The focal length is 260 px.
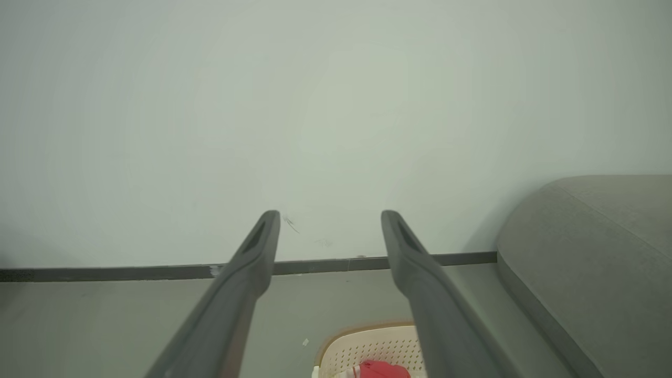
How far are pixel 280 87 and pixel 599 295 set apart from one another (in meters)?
0.657

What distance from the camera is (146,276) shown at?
61.5cm

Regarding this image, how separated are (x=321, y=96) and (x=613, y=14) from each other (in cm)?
55.4

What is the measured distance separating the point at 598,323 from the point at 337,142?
0.561 metres

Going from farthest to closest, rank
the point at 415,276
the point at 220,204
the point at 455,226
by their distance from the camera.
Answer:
the point at 455,226
the point at 220,204
the point at 415,276

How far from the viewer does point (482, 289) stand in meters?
0.681

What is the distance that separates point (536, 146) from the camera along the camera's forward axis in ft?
1.870

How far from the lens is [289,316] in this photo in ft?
1.872

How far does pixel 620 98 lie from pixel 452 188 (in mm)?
402

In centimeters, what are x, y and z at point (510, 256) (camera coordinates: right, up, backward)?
(42.2, -18.1, -61.8)

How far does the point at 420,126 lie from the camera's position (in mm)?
516

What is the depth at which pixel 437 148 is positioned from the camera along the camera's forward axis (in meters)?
0.547

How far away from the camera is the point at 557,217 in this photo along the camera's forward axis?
1.680 feet

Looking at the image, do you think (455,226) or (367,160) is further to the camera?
(455,226)

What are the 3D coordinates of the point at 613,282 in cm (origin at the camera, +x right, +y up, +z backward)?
(46.0, -16.7, -40.3)

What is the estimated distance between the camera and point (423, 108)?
0.496 meters

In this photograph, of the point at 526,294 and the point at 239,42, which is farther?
the point at 526,294

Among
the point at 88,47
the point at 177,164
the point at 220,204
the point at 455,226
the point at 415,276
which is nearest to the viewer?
the point at 415,276

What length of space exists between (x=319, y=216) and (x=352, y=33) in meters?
0.379

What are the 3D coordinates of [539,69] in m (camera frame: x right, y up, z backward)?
(0.388, 0.215, -0.476)

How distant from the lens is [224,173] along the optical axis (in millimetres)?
518

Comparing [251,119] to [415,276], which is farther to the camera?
[251,119]

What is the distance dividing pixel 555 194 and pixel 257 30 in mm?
657
